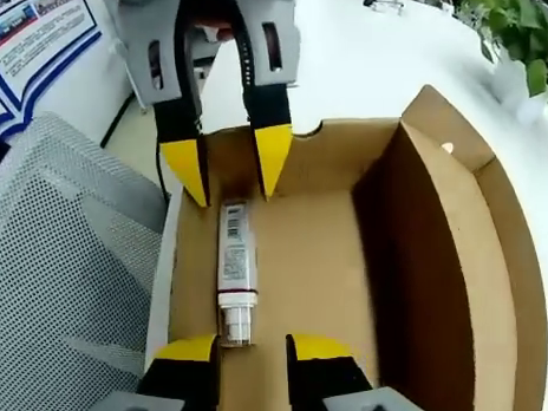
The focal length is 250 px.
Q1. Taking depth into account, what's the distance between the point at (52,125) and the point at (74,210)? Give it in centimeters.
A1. 8.2 cm

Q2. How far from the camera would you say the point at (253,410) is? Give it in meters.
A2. 0.139 m

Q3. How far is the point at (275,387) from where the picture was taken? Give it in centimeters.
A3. 14.9 cm

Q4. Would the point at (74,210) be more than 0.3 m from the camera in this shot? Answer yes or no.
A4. No

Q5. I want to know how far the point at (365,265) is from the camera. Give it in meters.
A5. 0.197 m

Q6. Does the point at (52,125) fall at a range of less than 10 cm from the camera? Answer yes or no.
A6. No

